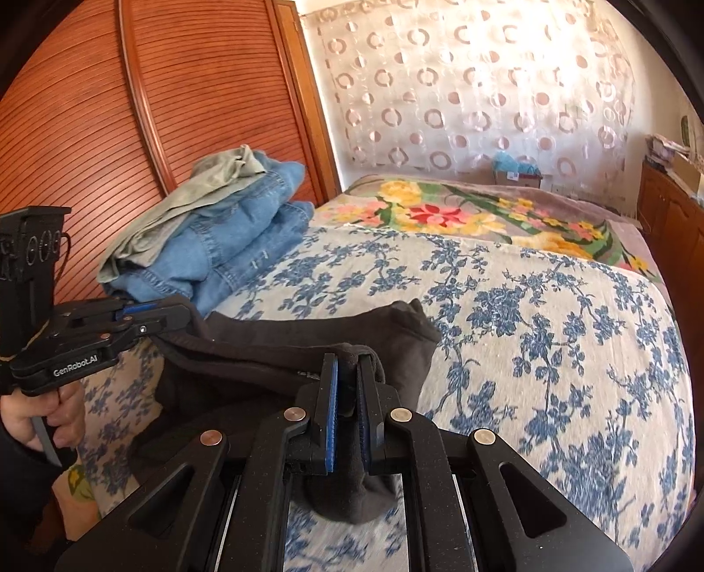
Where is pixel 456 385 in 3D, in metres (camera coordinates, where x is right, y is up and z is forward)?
(0.079, -0.065, 0.170)

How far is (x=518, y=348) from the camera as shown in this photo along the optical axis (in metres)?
0.177

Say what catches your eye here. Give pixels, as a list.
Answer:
- wooden wardrobe [110,110]

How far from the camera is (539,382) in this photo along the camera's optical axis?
150 mm

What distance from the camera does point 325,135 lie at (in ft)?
6.481

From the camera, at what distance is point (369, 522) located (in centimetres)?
11.1

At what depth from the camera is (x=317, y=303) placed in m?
0.272

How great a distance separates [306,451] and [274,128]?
120.5 centimetres

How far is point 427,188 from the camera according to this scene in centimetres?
113.5

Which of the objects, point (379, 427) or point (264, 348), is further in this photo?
point (264, 348)

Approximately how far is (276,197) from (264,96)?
3.003 feet

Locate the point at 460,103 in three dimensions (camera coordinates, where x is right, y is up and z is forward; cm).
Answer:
(77.4, 125.5, 136.7)

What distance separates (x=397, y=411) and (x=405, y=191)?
1.190m

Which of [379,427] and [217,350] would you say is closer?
[379,427]

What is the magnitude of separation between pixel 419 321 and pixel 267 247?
22.5 cm

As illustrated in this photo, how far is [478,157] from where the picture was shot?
61.14 inches

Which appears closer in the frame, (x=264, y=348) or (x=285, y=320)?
(x=264, y=348)

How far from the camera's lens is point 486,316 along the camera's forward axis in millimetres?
210
